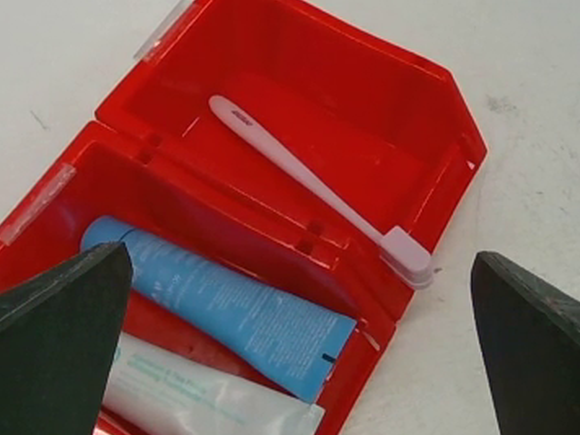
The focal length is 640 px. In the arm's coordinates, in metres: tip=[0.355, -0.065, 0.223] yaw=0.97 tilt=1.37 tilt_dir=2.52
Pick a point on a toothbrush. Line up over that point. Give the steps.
Toothbrush: pixel (408, 256)
Where the gripper would land: (283, 391)
Error right in the image ≈ 0.055 m
Error up in the image ≈ 0.057 m
Image right, in the arm's axes = (cos(yaw), sin(yaw)) = (cos(0.97), sin(0.97)) = (0.565, 0.825)
Image up, in the arm's axes = (-sin(yaw), cos(yaw)) = (-0.825, 0.565)
Move = error right * image right + error up * image up = 0.055 * (0.565, 0.825) + 0.057 * (-0.825, 0.565) = (-0.016, 0.078) m
Target = tip + move = (0.355, -0.065) + (-0.016, 0.078) = (0.339, 0.013) m
Distance to move = sqrt((-0.016)^2 + 0.078^2) = 0.080 m
Lined up before the move (within 0.02 m)? 0.080 >= 0.02, so no
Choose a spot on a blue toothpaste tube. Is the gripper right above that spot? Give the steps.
Blue toothpaste tube: pixel (292, 338)
Where the gripper would land: (283, 391)
Error right in the image ≈ 0.004 m
Error up in the image ≈ 0.024 m
Image right, in the arm's axes = (cos(yaw), sin(yaw)) = (cos(0.97), sin(0.97)) = (0.565, 0.825)
Image up, in the arm's axes = (-sin(yaw), cos(yaw)) = (-0.825, 0.565)
Move = error right * image right + error up * image up = 0.004 * (0.565, 0.825) + 0.024 * (-0.825, 0.565) = (-0.018, 0.017) m
Target = tip + move = (0.355, -0.065) + (-0.018, 0.017) = (0.337, -0.048) m
Distance to move = sqrt((-0.018)^2 + 0.017^2) = 0.025 m
Lined up (within 0.02 m)? 0.025 >= 0.02, so no
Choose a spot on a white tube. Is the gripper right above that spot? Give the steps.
White tube: pixel (230, 426)
Where the gripper would land: (283, 391)
Error right in the image ≈ -0.023 m
Error up in the image ≈ -0.016 m
Image right, in the arm's axes = (cos(yaw), sin(yaw)) = (cos(0.97), sin(0.97)) = (0.565, 0.825)
Image up, in the arm's axes = (-sin(yaw), cos(yaw)) = (-0.825, 0.565)
Move = error right * image right + error up * image up = -0.023 * (0.565, 0.825) + (-0.016) * (-0.825, 0.565) = (0.000, -0.028) m
Target = tip + move = (0.355, -0.065) + (0.000, -0.028) = (0.355, -0.093) m
Distance to move = sqrt(0.000^2 + (-0.028)^2) = 0.028 m
Lined up (within 0.02 m)? 0.028 >= 0.02, so no
